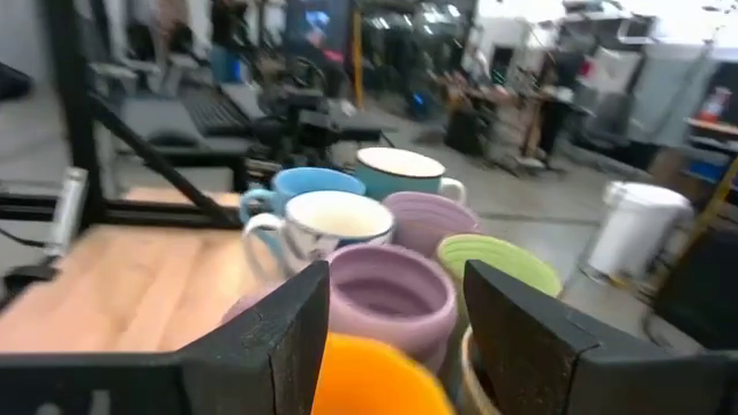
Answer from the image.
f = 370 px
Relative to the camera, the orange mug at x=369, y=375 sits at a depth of 0.18 m.
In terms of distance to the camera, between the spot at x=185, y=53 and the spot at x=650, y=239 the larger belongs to the spot at x=185, y=53.
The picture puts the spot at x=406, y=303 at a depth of 0.24 m.
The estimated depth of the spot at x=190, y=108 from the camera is 1.26 m.
